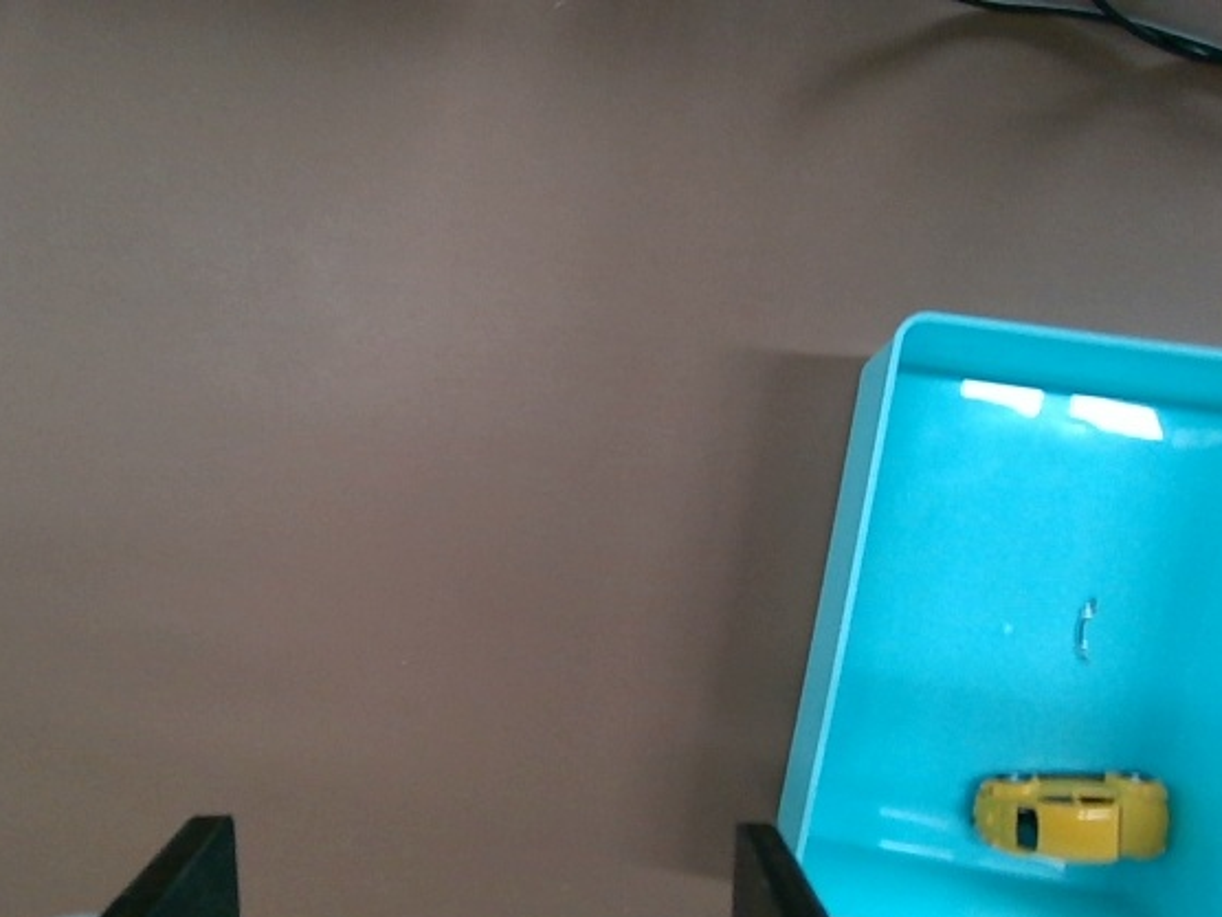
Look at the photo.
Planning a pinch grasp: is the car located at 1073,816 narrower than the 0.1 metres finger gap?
yes

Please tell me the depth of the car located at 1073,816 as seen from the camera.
0.473 metres

